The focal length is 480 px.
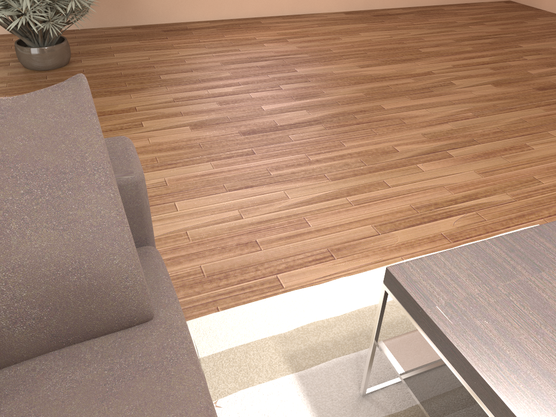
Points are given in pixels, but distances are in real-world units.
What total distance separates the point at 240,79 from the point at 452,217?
7.37 ft

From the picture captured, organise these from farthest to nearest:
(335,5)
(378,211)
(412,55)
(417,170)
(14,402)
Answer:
(335,5), (412,55), (417,170), (378,211), (14,402)

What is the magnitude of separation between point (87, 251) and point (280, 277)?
116cm

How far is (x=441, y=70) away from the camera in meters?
4.32

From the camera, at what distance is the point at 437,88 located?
12.9 feet

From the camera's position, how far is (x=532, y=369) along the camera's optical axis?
101cm

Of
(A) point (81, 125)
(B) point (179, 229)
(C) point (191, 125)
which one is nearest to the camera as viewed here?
(A) point (81, 125)

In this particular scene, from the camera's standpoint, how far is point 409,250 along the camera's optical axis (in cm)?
221

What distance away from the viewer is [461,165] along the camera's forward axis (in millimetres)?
2890

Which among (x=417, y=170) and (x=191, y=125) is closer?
(x=417, y=170)

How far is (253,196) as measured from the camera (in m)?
2.54

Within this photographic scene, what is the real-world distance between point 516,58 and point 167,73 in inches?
130

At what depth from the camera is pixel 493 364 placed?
3.36ft

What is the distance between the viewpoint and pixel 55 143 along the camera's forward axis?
3.37 ft

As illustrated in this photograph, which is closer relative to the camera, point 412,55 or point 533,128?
point 533,128

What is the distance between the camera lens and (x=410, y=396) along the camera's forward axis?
1.58 meters

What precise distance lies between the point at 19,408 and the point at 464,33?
5680 millimetres

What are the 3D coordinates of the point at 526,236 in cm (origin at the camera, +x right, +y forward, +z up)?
(72, 140, -8)

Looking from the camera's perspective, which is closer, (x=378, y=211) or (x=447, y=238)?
(x=447, y=238)

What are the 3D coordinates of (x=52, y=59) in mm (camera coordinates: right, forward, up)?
(-1849, 3956, 1224)

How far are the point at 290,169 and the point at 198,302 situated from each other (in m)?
1.14

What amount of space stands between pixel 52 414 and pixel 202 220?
4.94 ft

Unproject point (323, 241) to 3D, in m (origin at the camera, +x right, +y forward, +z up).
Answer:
(0.21, 2.25, -0.15)
